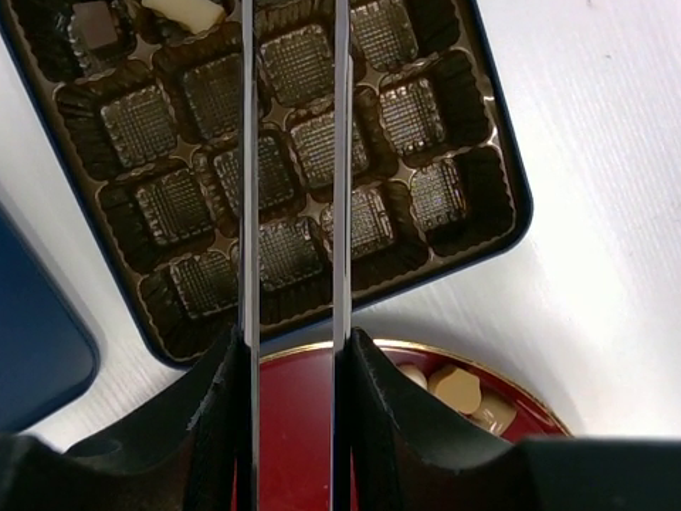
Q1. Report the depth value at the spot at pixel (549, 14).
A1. 0.296 metres

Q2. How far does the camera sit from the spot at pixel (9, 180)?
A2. 0.273 metres

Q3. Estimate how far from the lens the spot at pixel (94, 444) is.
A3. 0.072 metres

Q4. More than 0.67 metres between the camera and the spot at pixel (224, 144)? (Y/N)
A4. N

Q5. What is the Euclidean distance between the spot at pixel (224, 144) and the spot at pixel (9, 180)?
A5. 0.112 metres

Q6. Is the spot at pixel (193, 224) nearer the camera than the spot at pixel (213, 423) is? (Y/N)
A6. N

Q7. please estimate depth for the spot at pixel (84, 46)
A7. 0.254 metres

